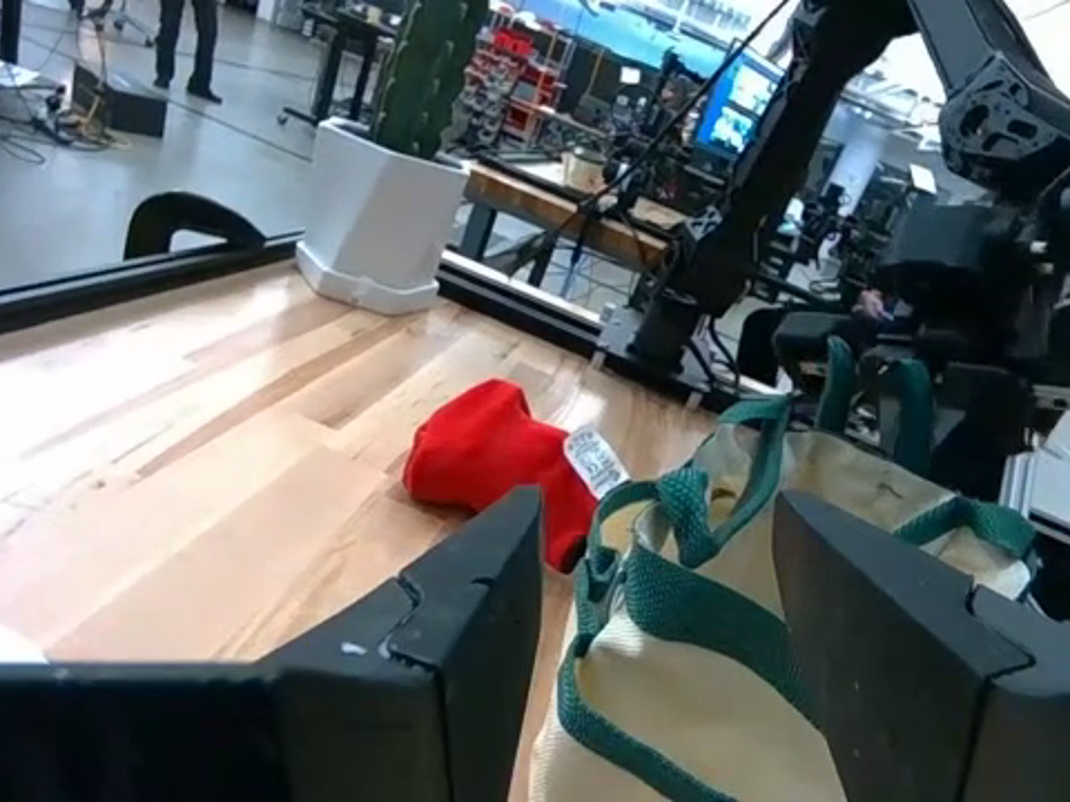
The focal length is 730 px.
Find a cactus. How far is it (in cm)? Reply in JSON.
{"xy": [420, 45], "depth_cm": 59.4}
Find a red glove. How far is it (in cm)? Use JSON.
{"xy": [484, 448], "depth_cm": 40.5}
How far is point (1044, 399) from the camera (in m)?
0.34
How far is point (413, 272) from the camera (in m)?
0.67
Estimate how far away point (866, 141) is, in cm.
303.7
